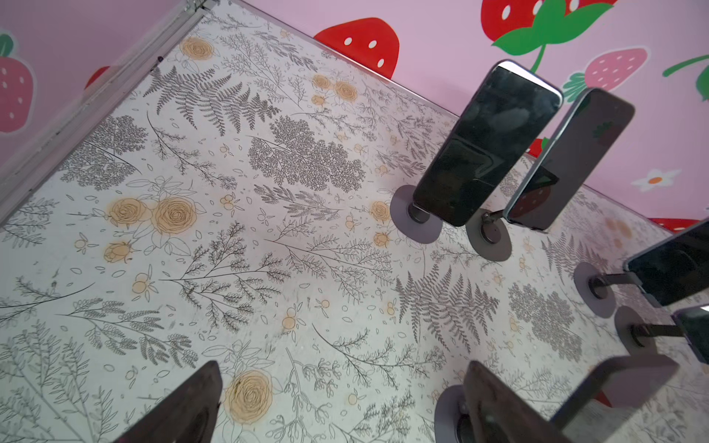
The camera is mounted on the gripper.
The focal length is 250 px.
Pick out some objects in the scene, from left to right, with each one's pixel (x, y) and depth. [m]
- black phone stand: [417, 224], 0.349 m
- black phone stand: [487, 234], 0.374 m
- black smartphone: [512, 105], 0.232 m
- black phone stand: [592, 285], 0.402 m
- black smartphone: [595, 121], 0.264 m
- black smartphone: [613, 391], 0.145 m

